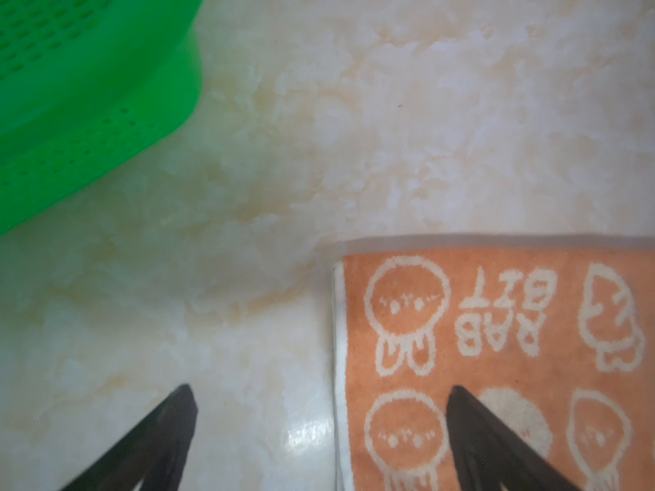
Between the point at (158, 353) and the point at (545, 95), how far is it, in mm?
275 mm
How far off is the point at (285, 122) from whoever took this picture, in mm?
162 mm
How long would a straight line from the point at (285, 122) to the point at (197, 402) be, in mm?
162 mm
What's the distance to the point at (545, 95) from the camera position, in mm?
174 mm
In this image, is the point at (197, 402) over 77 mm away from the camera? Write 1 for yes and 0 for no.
1
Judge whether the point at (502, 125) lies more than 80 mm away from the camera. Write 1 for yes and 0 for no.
1
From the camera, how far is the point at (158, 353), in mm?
157 mm
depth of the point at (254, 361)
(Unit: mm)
162 mm
